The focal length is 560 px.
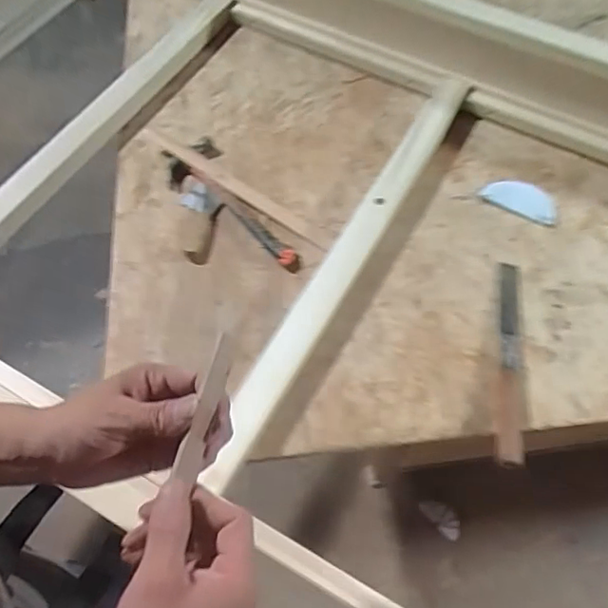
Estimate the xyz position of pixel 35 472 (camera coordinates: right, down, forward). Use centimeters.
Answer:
(-18.7, 11.8, 39.2)

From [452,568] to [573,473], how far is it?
386mm

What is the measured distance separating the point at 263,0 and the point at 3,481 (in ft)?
3.322

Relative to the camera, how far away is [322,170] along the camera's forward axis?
3.041 feet

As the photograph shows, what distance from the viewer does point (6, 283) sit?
5.746ft

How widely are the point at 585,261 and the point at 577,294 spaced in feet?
0.206

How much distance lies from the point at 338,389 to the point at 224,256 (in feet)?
0.859

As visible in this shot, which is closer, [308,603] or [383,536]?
[308,603]

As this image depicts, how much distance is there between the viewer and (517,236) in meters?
0.845

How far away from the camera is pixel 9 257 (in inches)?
71.63

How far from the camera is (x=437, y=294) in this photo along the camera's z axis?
800 millimetres

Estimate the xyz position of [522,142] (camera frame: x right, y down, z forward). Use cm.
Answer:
(36.0, -26.8, 93.0)

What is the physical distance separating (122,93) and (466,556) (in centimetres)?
130.2

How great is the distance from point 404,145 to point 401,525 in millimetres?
980

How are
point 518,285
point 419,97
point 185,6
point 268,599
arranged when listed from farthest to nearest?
point 185,6, point 419,97, point 518,285, point 268,599

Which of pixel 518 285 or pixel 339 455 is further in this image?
pixel 339 455

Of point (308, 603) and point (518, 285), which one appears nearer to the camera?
point (308, 603)

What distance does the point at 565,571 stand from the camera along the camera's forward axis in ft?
4.463

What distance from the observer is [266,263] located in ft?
2.701

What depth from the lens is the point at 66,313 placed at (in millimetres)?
1718

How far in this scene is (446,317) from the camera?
77.2cm

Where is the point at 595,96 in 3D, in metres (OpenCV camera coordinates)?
(0.469, -0.334, 0.906)

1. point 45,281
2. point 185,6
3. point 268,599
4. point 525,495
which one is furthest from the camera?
point 45,281
